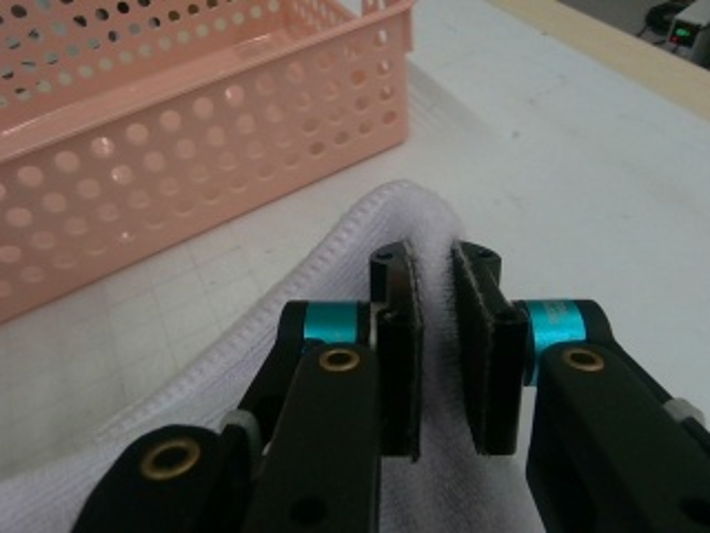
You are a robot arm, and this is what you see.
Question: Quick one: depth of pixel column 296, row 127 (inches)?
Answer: 9.7 inches

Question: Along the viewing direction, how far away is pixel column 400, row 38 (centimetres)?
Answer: 23.8 centimetres

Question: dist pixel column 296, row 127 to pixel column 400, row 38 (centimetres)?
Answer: 6.8 centimetres

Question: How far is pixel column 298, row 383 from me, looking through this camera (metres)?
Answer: 0.065 metres

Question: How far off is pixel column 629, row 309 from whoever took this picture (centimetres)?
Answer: 19.7 centimetres

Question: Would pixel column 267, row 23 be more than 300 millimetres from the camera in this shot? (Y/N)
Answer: Y

